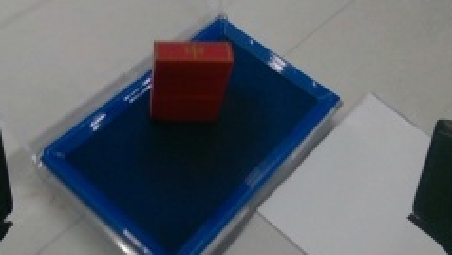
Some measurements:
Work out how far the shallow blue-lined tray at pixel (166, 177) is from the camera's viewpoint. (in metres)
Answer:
0.185
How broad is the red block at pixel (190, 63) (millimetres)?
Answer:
32
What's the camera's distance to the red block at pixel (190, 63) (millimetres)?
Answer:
168
